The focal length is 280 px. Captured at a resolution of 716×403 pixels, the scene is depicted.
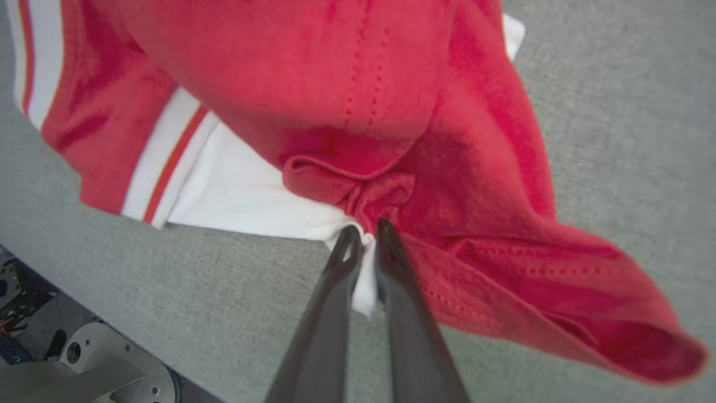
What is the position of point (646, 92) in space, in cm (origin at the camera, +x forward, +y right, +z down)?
(9.9, 11.1, -4.1)

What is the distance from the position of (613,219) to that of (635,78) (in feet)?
0.184

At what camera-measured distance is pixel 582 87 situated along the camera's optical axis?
0.329ft

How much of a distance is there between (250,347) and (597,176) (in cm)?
14.8

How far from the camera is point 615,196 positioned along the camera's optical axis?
95mm

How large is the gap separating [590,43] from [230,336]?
0.185 metres

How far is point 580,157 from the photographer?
0.098 metres

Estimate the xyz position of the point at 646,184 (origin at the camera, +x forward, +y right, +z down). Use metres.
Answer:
(0.096, 0.105, -0.006)

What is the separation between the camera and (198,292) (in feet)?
0.377

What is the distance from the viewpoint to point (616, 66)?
10.0 cm

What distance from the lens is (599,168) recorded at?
9.7 centimetres

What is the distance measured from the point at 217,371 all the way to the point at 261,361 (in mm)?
21

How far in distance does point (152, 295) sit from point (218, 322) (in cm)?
3.3

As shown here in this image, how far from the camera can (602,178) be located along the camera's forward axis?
96 millimetres

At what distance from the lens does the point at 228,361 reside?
0.373ft

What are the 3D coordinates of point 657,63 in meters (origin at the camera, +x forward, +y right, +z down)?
(0.102, 0.120, -0.055)

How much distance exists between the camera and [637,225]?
93 mm
